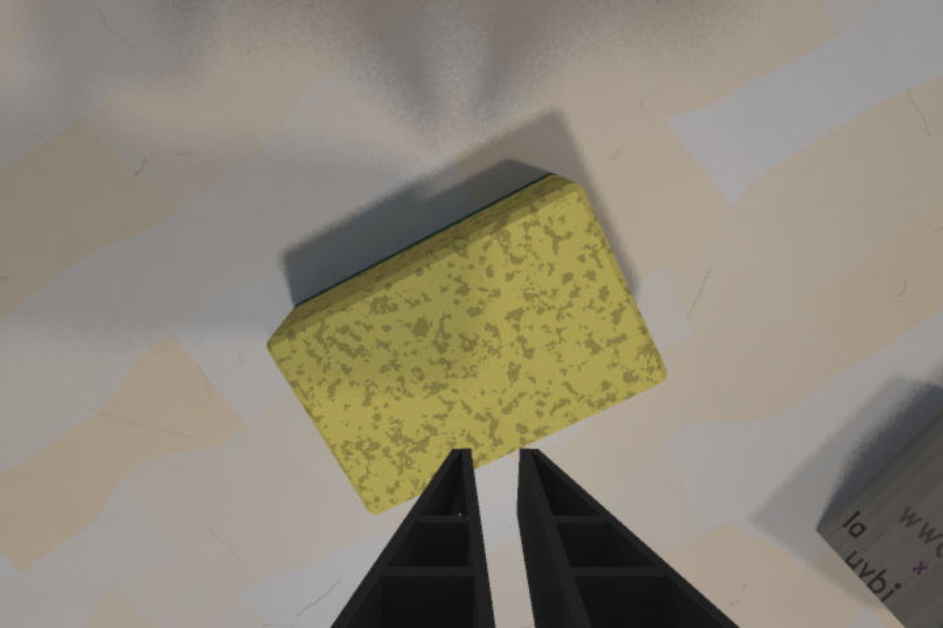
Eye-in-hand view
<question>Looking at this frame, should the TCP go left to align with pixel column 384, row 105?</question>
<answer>Yes</answer>
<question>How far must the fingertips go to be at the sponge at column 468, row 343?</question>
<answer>About 7.6 cm</answer>
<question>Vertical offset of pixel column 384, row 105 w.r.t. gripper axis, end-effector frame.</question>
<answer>5.5 cm up</answer>
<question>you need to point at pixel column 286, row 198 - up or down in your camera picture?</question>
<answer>Up</answer>
